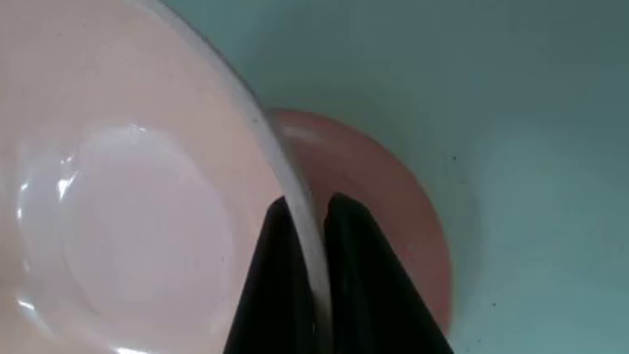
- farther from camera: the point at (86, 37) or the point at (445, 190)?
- The point at (445, 190) is further.
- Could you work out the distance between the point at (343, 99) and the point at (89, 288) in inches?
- The distance is about 4.9 in.
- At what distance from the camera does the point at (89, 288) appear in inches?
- The point at (89, 288) sits about 6.3 in away.
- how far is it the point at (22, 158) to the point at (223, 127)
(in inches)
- Best guess: 2.6 in.
